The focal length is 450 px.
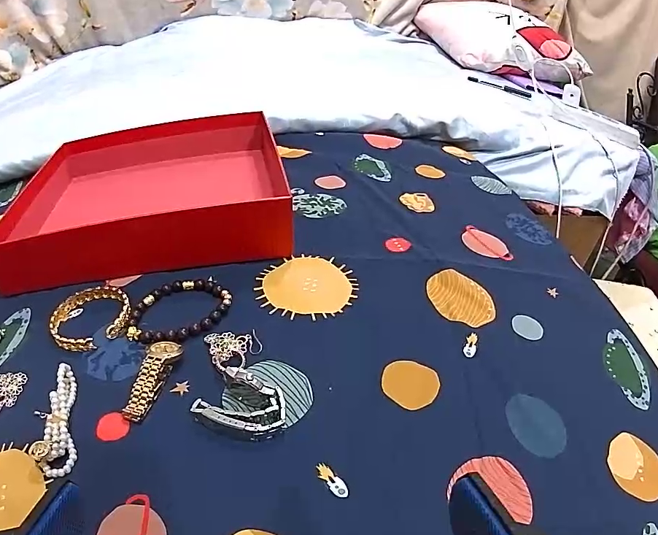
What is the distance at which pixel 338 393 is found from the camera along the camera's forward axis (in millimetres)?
240

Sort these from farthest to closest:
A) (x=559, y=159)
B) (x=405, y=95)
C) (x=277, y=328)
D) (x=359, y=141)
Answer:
(x=405, y=95), (x=559, y=159), (x=359, y=141), (x=277, y=328)

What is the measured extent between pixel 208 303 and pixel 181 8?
115.2 cm

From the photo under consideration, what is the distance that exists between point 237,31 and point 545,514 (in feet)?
4.039

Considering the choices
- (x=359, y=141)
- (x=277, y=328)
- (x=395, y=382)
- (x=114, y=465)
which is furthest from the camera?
(x=359, y=141)

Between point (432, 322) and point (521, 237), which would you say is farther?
point (521, 237)

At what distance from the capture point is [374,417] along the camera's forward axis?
228 millimetres

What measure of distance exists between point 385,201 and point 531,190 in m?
0.300

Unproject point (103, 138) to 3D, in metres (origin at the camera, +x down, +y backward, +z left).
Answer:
(-0.162, -0.467, 0.252)

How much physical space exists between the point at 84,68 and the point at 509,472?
3.831ft

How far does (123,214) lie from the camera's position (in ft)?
1.300

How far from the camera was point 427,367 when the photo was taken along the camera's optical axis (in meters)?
0.259

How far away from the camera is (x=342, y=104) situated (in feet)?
1.945

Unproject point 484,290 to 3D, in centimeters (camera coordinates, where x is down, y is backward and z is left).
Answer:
(1.4, -32.4, -11.6)

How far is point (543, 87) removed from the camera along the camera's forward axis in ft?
3.186

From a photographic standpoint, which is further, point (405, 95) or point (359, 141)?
point (405, 95)

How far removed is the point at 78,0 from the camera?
0.965 metres

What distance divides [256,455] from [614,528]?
0.198 meters

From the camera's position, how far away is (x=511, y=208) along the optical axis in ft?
1.461

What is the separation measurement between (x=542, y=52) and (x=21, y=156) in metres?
1.110

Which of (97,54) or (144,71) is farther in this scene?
(97,54)

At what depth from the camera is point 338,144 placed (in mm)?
534

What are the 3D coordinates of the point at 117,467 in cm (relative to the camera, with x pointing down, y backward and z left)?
(9.8, -19.2, 10.6)
